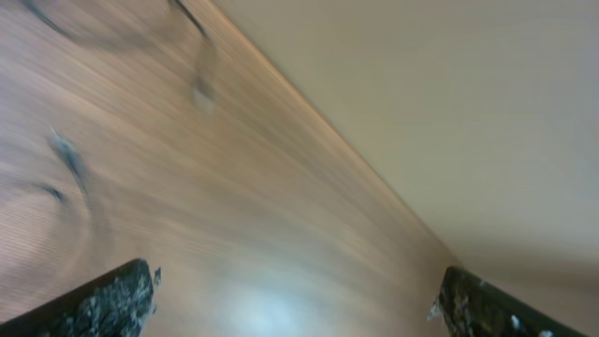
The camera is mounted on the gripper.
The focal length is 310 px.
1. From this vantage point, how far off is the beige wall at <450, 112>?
~16.0 inches
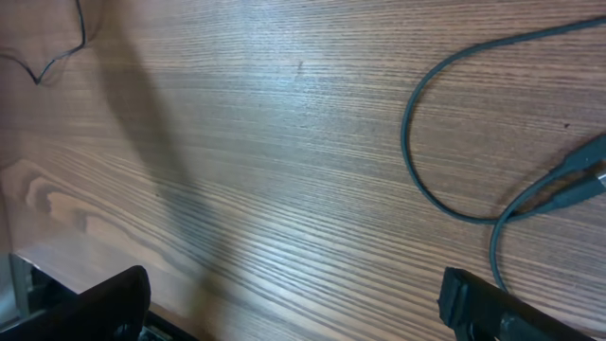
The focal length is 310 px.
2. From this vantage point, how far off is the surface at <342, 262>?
~11.4 inches
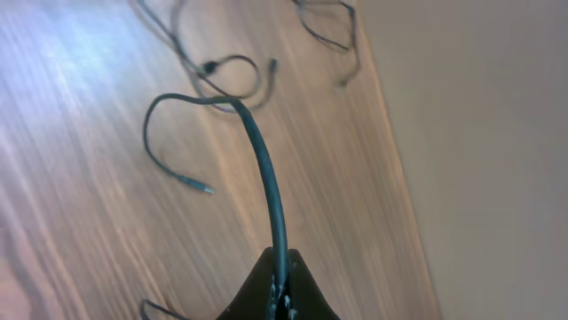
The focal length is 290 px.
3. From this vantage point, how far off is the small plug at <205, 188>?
~15.9 inches
